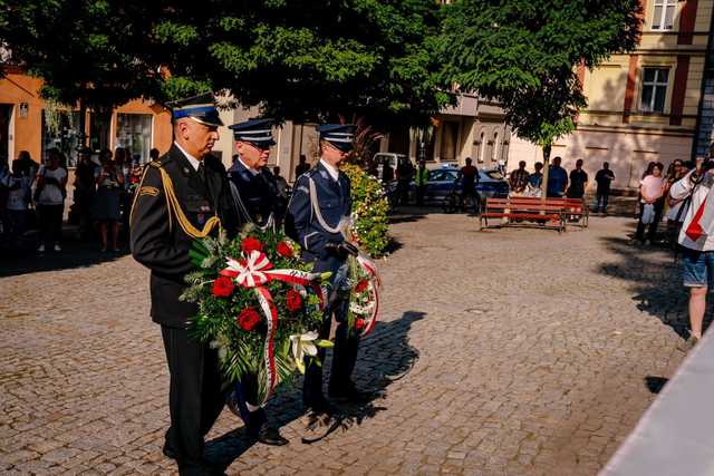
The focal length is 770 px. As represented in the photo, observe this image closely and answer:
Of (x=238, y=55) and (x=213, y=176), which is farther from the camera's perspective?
(x=238, y=55)

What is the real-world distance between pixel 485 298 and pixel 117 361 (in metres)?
5.44

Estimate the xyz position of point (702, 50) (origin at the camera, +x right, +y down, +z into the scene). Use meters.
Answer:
(17.25, -9.36, 38.38)

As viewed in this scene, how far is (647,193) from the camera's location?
57.6 feet

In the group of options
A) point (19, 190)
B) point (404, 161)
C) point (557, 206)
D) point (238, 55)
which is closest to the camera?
point (19, 190)

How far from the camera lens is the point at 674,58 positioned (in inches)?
1545

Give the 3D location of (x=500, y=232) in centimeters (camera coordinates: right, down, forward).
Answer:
(363, -14, 1947)

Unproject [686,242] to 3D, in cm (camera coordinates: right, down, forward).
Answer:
(348, 5, 810)

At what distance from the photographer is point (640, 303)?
423 inches

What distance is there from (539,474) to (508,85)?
15425 mm

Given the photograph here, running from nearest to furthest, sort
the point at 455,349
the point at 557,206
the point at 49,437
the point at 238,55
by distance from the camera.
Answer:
the point at 49,437, the point at 455,349, the point at 238,55, the point at 557,206

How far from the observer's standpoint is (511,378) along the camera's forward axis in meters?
6.95

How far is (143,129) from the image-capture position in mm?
34500

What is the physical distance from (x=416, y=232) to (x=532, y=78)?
4.78 metres

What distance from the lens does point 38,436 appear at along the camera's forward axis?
5137 millimetres

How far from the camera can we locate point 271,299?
4266 mm

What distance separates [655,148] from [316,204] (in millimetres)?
37790

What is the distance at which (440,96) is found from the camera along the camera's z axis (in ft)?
67.4

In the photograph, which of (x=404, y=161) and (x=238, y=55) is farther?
(x=404, y=161)

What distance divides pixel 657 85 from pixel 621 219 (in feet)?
55.2

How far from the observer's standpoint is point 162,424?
5492mm

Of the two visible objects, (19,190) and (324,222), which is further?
(19,190)

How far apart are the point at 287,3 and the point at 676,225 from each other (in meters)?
9.29
